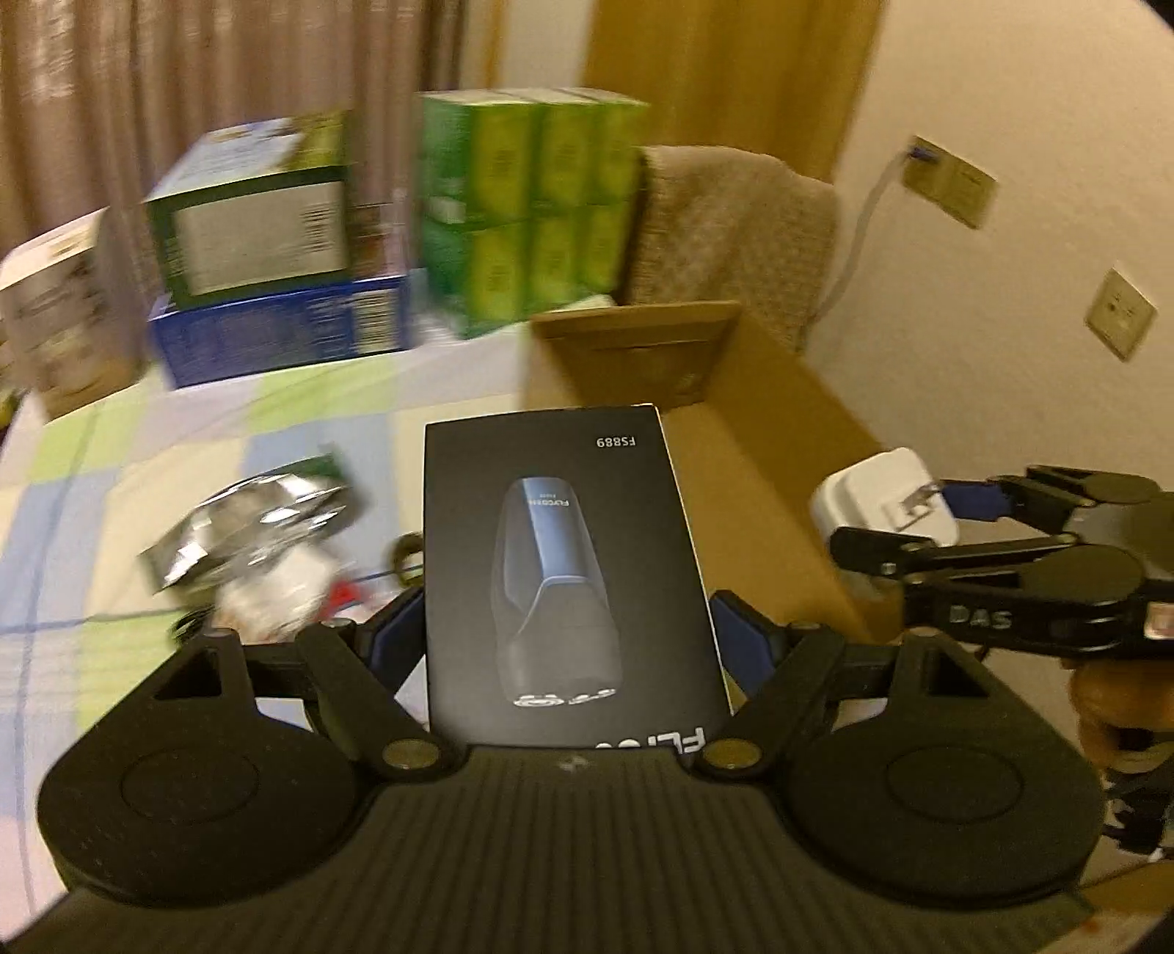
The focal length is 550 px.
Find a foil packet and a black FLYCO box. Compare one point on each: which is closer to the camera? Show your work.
Foil packet: at (242, 528), depth ≈ 35.7 cm
Black FLYCO box: at (569, 614), depth ≈ 13.6 cm
Depths: 13.6 < 35.7
Closer to the camera: black FLYCO box
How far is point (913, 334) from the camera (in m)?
0.746
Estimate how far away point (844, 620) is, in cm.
39.7
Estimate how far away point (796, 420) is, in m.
0.450
